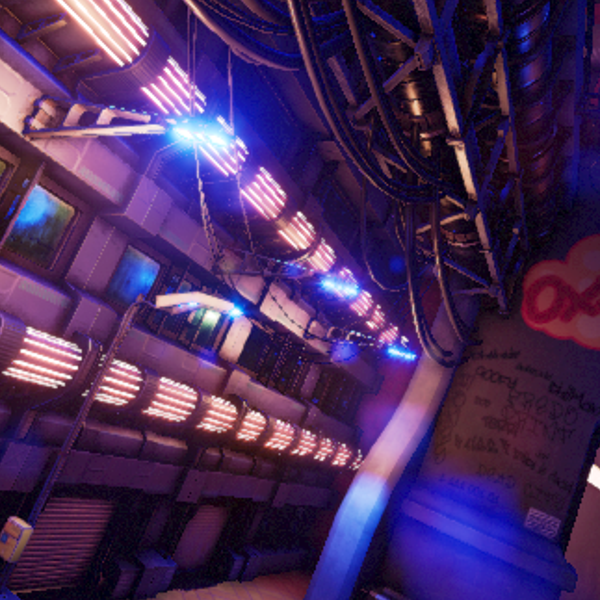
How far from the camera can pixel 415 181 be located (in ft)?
37.9

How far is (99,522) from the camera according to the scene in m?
12.5

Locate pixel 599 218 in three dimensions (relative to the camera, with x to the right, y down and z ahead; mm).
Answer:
(10271, -2803, 20101)

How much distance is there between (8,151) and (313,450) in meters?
12.5

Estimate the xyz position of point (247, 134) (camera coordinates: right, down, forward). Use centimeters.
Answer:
(-105, -339, 1225)

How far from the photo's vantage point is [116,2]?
8.21 metres

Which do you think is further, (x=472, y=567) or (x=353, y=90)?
(x=472, y=567)

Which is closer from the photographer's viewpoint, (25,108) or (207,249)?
(25,108)

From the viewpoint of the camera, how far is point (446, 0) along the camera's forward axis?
8.59m

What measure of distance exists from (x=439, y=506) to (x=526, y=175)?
10.5m

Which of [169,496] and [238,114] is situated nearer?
[238,114]

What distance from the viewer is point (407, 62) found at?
9094mm

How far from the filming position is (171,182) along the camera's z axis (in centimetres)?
1129

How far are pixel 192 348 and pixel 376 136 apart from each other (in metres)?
6.10

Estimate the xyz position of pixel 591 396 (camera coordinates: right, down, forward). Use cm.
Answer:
(916, 302, 1835)

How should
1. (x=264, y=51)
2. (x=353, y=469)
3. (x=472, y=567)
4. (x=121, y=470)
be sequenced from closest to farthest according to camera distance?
(x=264, y=51)
(x=121, y=470)
(x=472, y=567)
(x=353, y=469)

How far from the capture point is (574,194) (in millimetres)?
20022

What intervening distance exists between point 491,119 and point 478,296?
6.81 meters

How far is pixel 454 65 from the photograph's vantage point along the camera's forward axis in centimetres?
1021

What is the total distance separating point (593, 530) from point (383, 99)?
100 ft

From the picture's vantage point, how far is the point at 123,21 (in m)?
8.36

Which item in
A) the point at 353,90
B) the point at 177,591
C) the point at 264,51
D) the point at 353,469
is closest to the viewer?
the point at 264,51

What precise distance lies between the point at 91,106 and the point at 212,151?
325 cm
